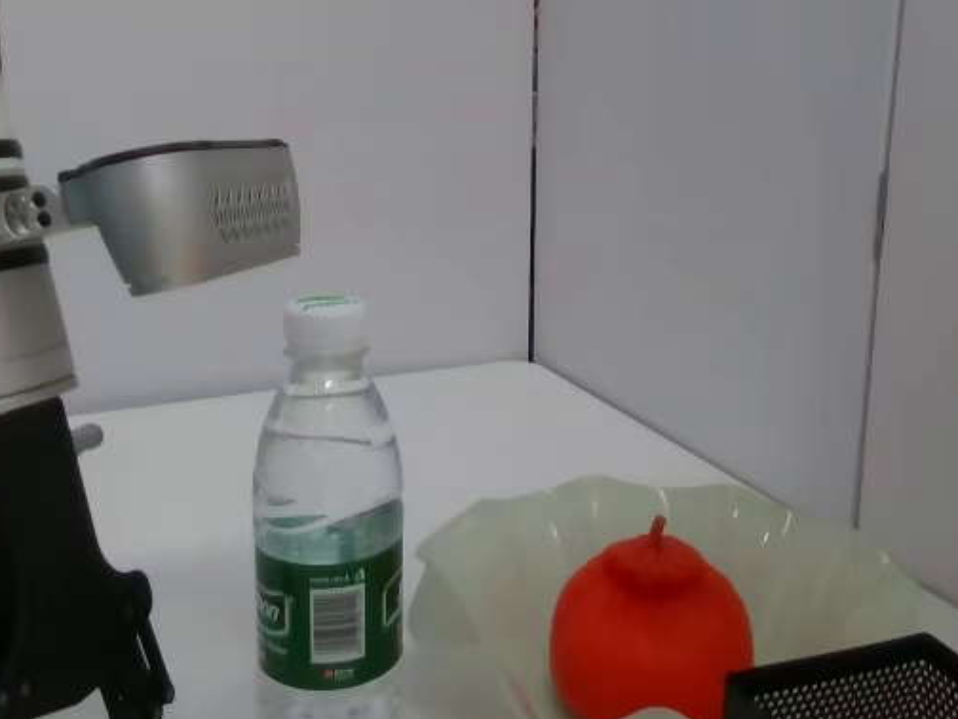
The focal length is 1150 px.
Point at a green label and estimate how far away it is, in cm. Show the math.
Pixel: (337, 621)
Opposite edges: (257, 619), (401, 614)
Apparent span = sqrt((401 - 257)^2 + (619 - 614)^2) = 144 px
Physical span ≈ 5.6 cm
Depth = focal length * physical span / apparent span = 1150 * 5.6 / 144 = 44.7 cm
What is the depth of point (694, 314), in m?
0.77
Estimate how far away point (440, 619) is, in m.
0.47
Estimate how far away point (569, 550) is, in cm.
56.2
